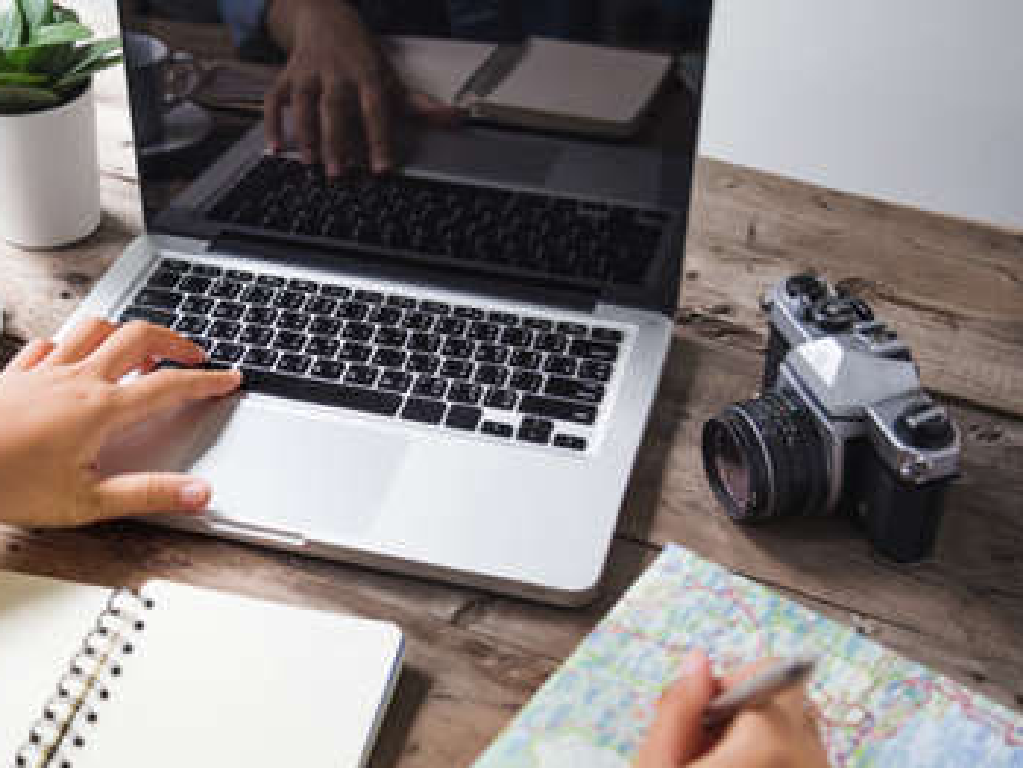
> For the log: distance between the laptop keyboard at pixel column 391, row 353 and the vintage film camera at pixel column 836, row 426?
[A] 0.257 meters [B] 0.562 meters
[A]
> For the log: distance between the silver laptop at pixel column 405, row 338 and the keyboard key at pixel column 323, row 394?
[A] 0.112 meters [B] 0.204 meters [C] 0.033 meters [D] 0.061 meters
[D]
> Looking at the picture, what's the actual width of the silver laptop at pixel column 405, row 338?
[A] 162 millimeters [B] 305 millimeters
[B]
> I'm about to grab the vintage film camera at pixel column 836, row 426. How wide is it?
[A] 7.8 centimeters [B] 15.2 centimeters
[B]
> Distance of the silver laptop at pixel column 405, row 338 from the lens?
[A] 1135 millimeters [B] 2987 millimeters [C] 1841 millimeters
[A]
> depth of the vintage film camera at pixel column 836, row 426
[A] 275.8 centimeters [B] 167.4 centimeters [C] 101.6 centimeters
[C]
